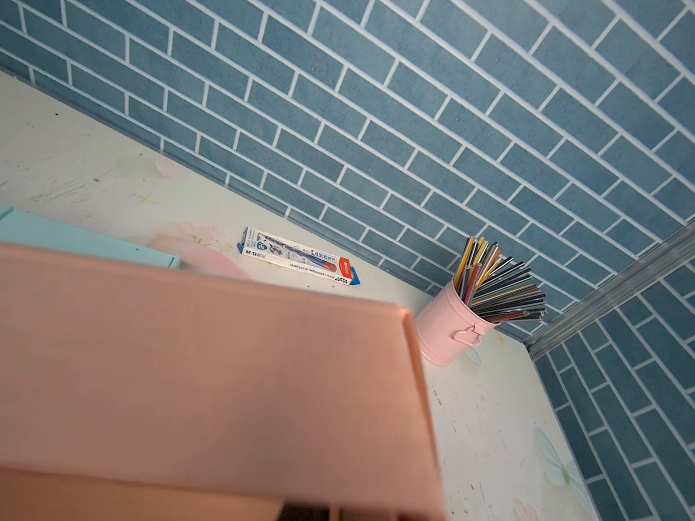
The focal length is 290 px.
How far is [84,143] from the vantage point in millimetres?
451

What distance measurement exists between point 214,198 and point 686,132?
74.0 cm

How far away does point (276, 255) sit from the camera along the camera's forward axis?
1.502 ft

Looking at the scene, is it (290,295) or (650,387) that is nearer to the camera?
(290,295)

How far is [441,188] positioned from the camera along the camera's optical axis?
0.54 metres

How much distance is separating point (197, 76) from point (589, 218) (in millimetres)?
710

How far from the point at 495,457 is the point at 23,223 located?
0.62 m

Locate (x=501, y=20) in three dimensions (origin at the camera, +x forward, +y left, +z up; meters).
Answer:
(0.404, -0.205, 0.298)

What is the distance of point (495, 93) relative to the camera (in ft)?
1.47

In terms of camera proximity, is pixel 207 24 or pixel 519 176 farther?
pixel 519 176

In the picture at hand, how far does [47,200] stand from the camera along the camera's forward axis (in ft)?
1.18

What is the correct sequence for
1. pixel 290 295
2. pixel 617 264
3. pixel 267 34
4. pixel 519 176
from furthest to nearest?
pixel 617 264 > pixel 519 176 > pixel 267 34 > pixel 290 295

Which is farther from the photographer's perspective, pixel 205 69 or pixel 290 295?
pixel 205 69

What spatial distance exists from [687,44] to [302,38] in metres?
0.51

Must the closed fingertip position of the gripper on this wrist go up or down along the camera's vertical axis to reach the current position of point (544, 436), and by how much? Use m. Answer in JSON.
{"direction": "down", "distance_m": 0.230}

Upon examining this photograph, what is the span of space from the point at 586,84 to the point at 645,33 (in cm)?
7.1

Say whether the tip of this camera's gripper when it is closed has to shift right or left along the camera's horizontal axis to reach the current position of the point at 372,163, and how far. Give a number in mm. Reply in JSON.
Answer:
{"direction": "right", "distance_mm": 45}

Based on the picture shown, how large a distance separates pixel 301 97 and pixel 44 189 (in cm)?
36.1

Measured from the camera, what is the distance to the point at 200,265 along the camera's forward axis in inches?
15.66

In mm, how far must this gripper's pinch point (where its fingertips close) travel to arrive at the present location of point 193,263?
368

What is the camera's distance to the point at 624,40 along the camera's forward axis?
0.40 metres

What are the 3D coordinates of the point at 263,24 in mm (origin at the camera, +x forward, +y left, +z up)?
(434, 120, 316)

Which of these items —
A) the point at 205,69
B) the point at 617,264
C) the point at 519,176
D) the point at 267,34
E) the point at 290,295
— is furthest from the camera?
the point at 617,264

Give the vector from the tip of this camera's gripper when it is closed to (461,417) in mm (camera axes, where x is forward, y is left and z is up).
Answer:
(343, -173, -167)

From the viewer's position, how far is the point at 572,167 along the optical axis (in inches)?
19.44

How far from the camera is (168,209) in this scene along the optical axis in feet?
1.44

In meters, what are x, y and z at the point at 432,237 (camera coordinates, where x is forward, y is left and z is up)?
(0.590, -0.171, 0.041)
